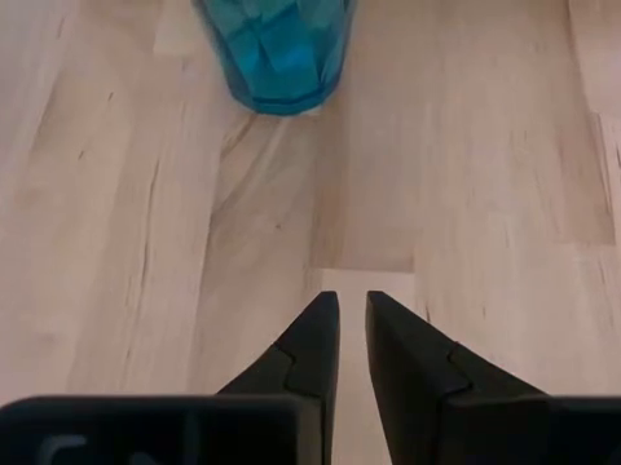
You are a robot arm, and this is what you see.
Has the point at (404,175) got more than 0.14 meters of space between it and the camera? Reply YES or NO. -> YES
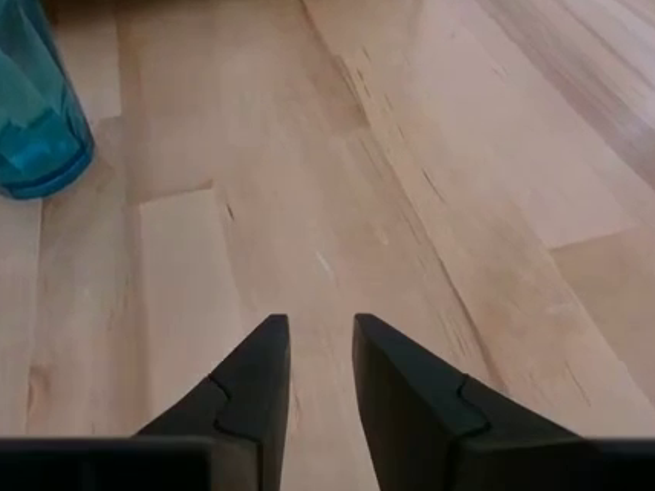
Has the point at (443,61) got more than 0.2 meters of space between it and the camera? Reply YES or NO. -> YES
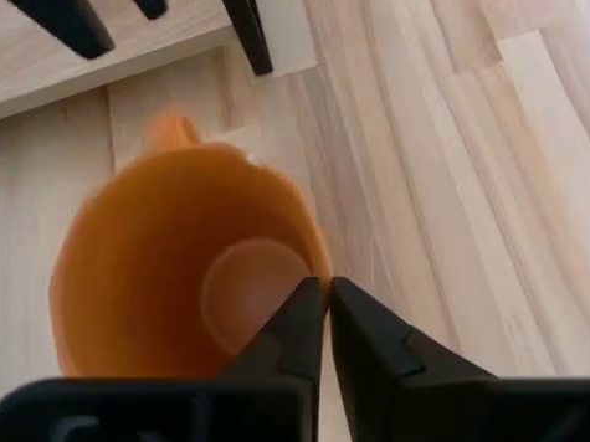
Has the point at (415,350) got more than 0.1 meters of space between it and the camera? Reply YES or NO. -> NO
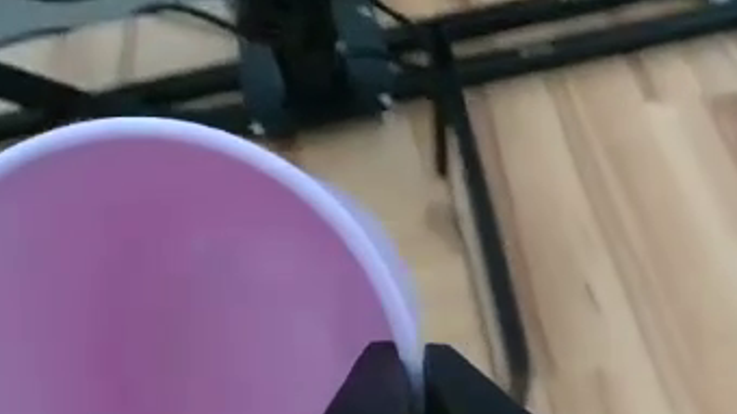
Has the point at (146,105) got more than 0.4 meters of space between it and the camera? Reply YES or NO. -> YES
